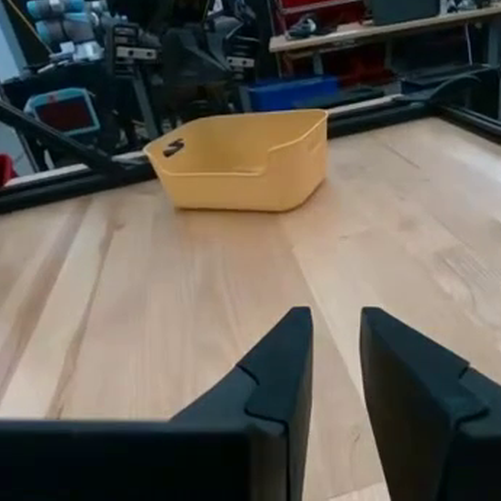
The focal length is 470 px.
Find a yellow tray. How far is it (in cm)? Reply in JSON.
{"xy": [240, 161], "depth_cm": 64.2}
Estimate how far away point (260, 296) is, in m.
0.383
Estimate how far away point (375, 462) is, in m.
0.239
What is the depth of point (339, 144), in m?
0.695
